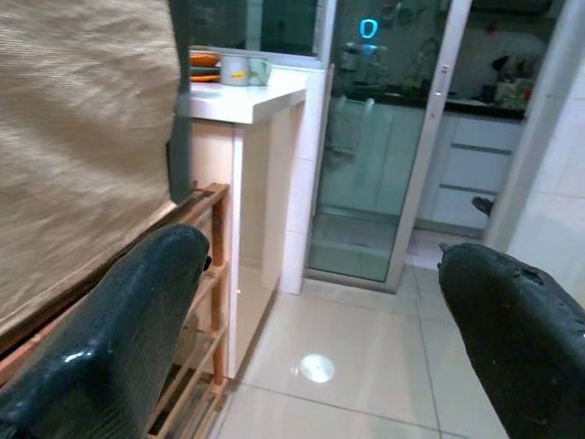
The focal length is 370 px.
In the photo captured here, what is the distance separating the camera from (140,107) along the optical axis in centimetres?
42.9

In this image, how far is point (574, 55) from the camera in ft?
3.238

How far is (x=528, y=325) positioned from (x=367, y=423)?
1.036 metres

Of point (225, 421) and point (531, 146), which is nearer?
point (225, 421)

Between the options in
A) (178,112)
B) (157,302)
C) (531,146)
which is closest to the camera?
(157,302)

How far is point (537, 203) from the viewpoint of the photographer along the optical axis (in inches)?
42.48

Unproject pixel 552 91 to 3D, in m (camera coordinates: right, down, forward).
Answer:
(0.755, -0.355, 1.046)

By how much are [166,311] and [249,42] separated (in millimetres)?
1240

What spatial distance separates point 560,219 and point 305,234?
0.775 m

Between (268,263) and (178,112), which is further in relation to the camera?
(268,263)

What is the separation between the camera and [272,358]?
1.116 m

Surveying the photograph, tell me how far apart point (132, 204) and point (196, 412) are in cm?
64.0

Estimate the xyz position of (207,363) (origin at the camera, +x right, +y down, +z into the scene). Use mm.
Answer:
(-187, 345, 865)

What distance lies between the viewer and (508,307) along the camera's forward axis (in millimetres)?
74

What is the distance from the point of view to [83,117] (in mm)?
353

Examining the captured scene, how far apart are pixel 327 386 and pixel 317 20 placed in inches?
41.49

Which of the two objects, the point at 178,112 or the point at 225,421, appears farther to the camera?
the point at 225,421

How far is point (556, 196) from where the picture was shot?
1060mm

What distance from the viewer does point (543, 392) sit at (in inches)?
2.60

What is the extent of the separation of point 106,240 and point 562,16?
1.267 m

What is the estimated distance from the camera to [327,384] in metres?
1.047

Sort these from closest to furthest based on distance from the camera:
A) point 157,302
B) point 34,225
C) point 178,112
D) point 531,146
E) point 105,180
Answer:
point 157,302
point 34,225
point 105,180
point 178,112
point 531,146

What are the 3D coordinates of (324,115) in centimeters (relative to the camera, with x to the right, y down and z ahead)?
(11.3, -31.6, 116.8)
